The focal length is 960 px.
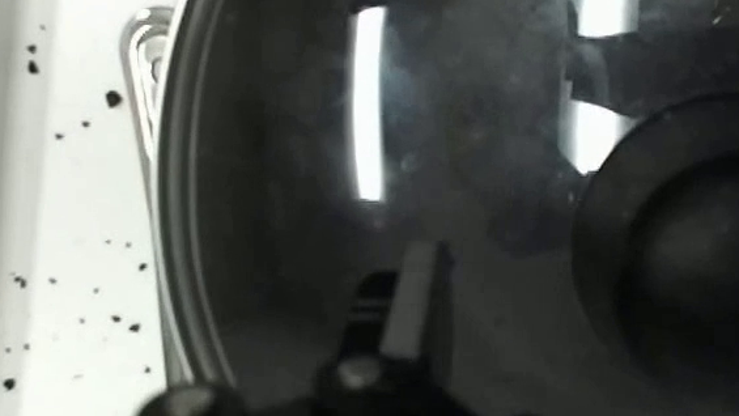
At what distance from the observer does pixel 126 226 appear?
37.4 centimetres

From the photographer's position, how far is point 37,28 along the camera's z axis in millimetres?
369

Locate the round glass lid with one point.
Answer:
(488, 102)

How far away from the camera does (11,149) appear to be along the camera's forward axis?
0.378 meters

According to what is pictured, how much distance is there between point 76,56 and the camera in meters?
0.368

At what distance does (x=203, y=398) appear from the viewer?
0.112m

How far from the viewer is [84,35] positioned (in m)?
0.366

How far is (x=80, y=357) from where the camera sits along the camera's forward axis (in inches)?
15.37

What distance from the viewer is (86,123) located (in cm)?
37.1
